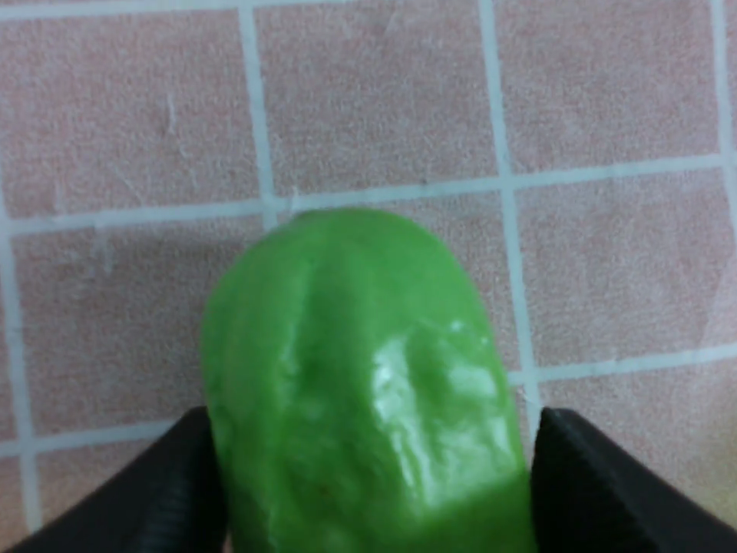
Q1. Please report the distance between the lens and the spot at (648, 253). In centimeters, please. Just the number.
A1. 14.7

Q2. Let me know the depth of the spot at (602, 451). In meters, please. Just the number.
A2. 0.099

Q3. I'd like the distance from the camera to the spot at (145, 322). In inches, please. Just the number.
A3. 5.2

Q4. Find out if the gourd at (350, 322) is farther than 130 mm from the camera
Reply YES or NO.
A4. NO

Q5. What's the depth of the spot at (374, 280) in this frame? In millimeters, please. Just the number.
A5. 87

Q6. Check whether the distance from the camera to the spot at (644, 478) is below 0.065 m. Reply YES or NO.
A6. NO

